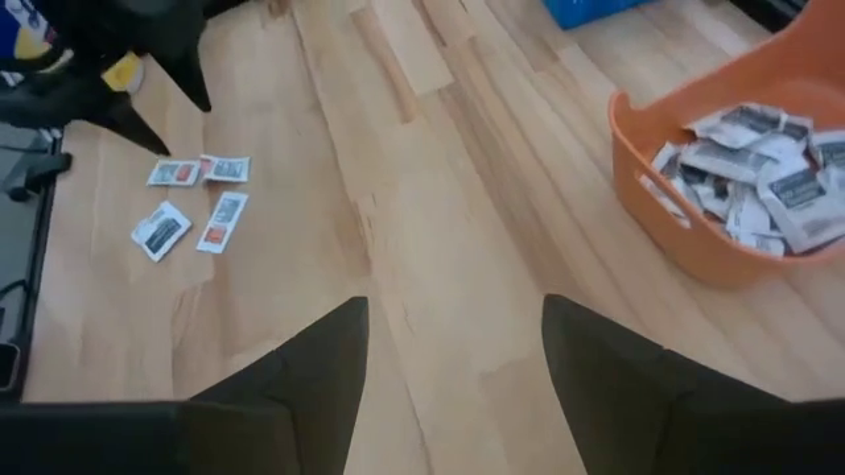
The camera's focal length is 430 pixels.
Query: Seen through the back of a slide of this image, which side holds the orange bin near <787, 74>, right or left?
Result: left
Query: Is the strip of image to the left of the orange bin near <787, 74> wider than the strip to its right?
Result: yes
